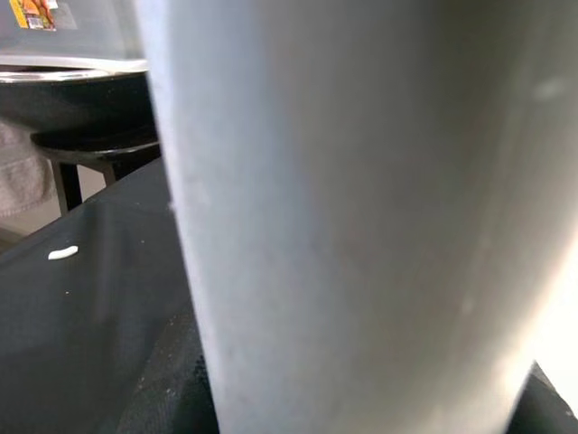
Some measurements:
Input: Calculate the distance from the leg at (360, 217) to the spot at (431, 286). Answer in millimetres.
Output: 15
Input: Kindly provide the distance between the spot at (58, 372) and the spot at (23, 275). Answer in millimetres.
Output: 93
Input: Does the camera see the spot at (271, 384) from a shorter distance than the spot at (158, 308)? Return a boolean.
Output: True
Input: In this picture, how far from the camera is the leg at (360, 217) in millimetres?
Output: 48
Input: farther from camera: the spot at (23, 275) than the spot at (304, 178)? Return a boolean.
Output: True
Input: Camera-wise, the spot at (431, 286) or the spot at (58, 372), which is closer?
Output: spot at (431, 286)
